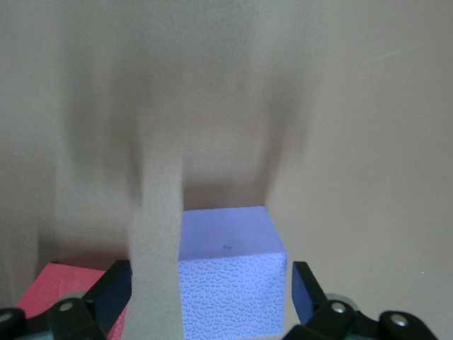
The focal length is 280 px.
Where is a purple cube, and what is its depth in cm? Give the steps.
Location: (231, 261)
Endpoints: (179, 276), (285, 270)
Apparent size = √((285 − 179)² + (276 − 270)²) = 106 px
True size ≈ 5.7 cm
Distance from the camera = focal length × true size ÷ apparent size = 280 × 5.7 ÷ 106 = 15.1 cm
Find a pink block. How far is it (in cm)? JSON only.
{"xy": [59, 280], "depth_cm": 18.4}
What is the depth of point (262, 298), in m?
0.152
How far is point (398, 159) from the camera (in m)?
0.202
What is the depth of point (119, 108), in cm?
17.0
